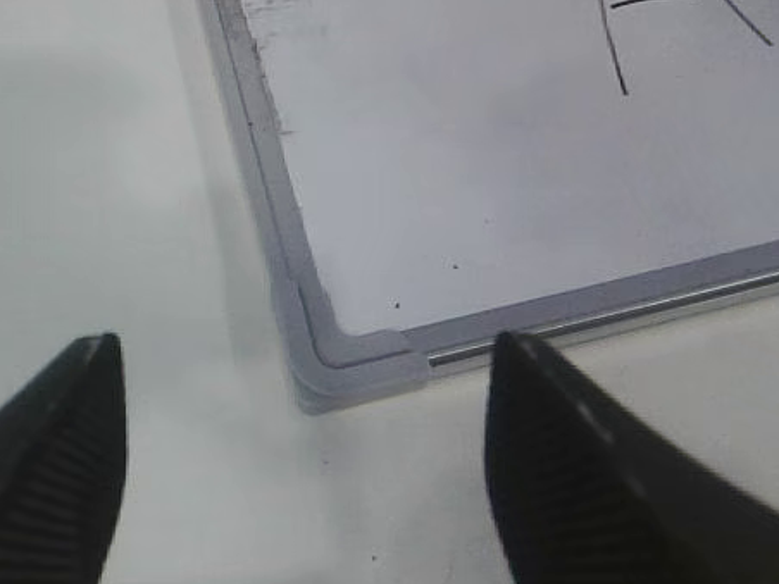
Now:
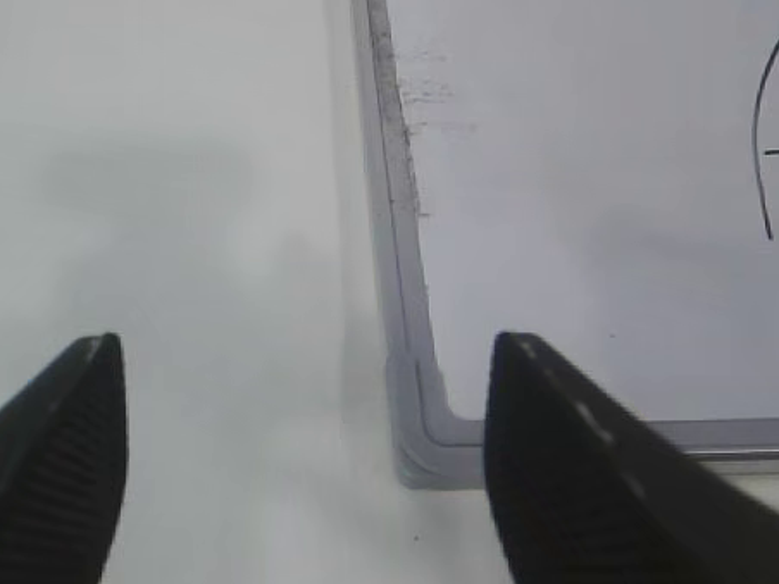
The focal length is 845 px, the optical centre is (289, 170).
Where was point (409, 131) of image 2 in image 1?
[258, 46]
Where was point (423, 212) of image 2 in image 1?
[284, 130]
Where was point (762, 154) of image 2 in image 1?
[609, 8]
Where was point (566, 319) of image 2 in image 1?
[441, 213]
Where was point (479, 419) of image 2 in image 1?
[370, 332]
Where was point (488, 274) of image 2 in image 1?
[359, 182]
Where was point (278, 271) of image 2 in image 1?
[142, 219]
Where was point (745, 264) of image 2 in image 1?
[604, 124]
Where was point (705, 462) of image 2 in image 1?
[590, 328]
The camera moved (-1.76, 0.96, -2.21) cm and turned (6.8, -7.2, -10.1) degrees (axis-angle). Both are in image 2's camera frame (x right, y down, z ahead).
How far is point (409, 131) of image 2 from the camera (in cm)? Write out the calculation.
Match in image 1: (258, 46)
Lens distortion: small
Without the rotation = (258, 46) rotated by (-6.8, 7.2, 10.1) degrees = (377, 152)
Shift in x = 377 - 409 = -32 px
Pixels from centre = 377 - 289 = 88 px
Depth = (focal length * move right - pixels from centre * move ahead) / shift = (845 * (-1.76) - 88 * (-2.21)) / (-32) = (-1487.2 - (-194.48)) / (-32) = -1292.72 / (-32) = 40.4 cm
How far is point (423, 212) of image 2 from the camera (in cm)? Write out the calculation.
Match in image 1: (284, 130)
Lens distortion: small
Without the rotation = (284, 130) rotated by (-6.8, 7.2, 10.1) degrees = (389, 239)
Shift in x = 389 - 423 = -34 px
Pixels from centre = 389 - 289 = 100 px
Depth = (focal length * move right - pixels from centre * move ahead) / shift = (845 * (-1.76) - 100 * (-2.21)) / (-34) = (-1487.2 - (-221)) / (-34) = -1266.2 / (-34) = 37.2 cm
